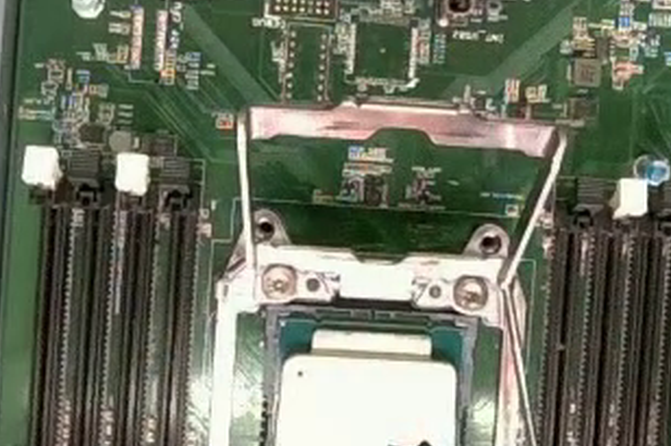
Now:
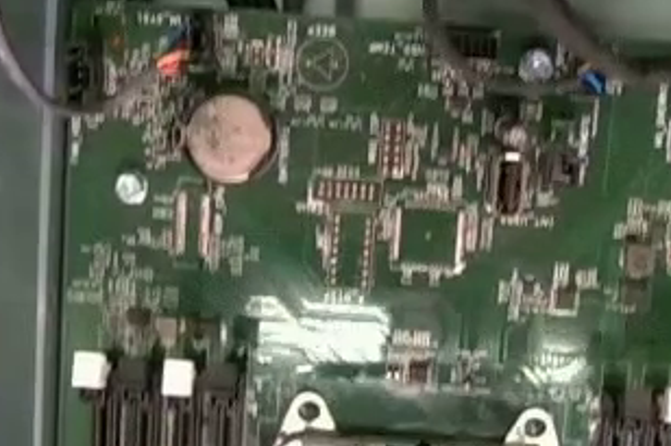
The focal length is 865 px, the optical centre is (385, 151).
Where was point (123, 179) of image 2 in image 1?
out of view
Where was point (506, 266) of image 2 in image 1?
[458, 82]
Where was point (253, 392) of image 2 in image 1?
[207, 212]
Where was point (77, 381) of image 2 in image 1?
[27, 179]
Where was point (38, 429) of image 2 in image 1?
out of view
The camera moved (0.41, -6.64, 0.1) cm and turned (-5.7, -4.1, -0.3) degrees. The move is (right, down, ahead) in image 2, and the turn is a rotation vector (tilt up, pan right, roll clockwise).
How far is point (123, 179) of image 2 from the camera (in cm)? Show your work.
Match in image 1: out of view, so can't triangulate
Estimated depth ≈ 20.6 cm
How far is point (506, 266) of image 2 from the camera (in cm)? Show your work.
Match in image 1: (458, 82)
Lens distortion: small
Without the rotation = (458, 82) rotated by (5.7, 4.1, 0.3) degrees = (523, -6)
Disparity in y = -6 - 266 = -272 px
Pixels from centre = -6 - 151 = -157 px
Depth = (focal length * move down - pixels from centre * move ahead) / disparity = (865 * (-6.64) - (-157) * 0.1) / (-272) = (-5743.6 - (-15.7)) / (-272) = -5727.9 / (-272) = 21.1 cm
